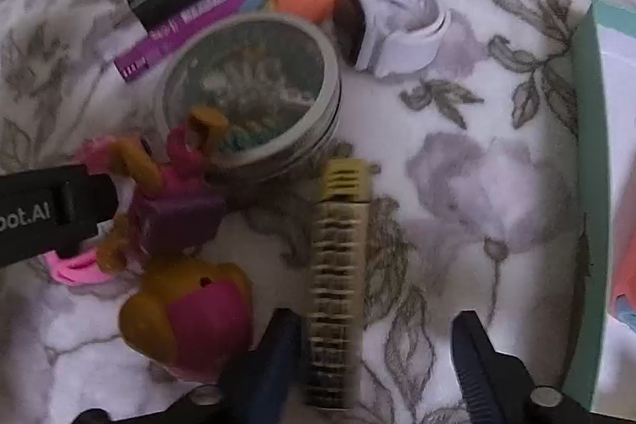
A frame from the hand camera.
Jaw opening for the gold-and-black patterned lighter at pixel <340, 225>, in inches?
0.6 in

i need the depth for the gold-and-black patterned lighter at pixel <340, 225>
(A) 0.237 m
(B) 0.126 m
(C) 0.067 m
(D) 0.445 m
B

